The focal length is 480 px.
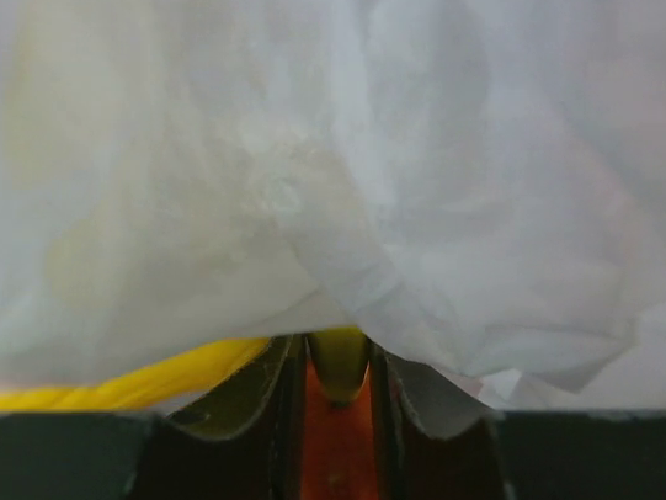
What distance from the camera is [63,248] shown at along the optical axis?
13.2 cm

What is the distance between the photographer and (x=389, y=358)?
10.4 cm

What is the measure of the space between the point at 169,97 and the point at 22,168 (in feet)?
0.145

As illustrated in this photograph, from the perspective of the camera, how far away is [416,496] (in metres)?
0.054

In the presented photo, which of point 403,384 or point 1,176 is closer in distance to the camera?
point 403,384

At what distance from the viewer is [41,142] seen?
133mm

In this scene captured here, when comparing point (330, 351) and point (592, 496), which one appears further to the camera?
point (330, 351)

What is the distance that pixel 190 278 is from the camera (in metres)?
0.128

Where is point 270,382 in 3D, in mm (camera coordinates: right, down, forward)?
(-12, 26, 93)

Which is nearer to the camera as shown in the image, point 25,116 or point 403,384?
point 403,384

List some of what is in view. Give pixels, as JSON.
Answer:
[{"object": "yellow fruit", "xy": [102, 389]}]

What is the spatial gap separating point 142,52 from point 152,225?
49 mm

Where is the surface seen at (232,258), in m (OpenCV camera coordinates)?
(-0.027, 0.002, 0.128)

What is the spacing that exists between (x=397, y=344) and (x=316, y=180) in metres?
0.048

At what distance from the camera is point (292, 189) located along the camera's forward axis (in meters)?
0.127

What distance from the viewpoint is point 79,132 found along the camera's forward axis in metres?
0.134

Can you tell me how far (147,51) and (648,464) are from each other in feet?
0.471

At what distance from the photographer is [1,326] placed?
0.129 m
